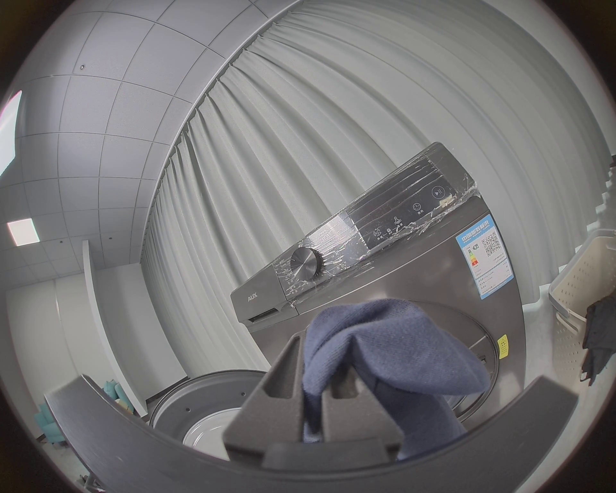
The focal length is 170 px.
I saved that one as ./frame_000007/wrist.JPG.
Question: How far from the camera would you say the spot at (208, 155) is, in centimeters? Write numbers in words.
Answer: one hundred twenty-four centimetres

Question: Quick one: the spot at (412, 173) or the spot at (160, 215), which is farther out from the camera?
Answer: the spot at (160, 215)

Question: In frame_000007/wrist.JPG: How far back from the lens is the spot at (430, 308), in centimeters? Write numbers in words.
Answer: twenty-two centimetres

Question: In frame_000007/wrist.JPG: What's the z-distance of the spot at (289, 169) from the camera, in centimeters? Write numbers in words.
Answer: ninety-one centimetres

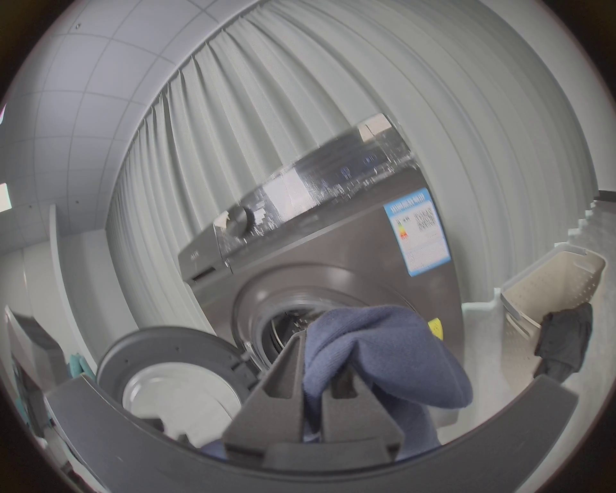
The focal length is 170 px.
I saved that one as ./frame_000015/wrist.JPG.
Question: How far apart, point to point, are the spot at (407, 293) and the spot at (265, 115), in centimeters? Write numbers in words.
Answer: one hundred seven centimetres

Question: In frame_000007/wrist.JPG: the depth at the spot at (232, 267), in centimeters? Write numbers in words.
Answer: one hundred seventeen centimetres

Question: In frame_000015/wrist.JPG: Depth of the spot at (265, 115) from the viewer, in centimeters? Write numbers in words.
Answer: seventy-nine centimetres

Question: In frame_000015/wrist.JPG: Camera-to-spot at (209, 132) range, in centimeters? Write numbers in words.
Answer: ninety-one centimetres

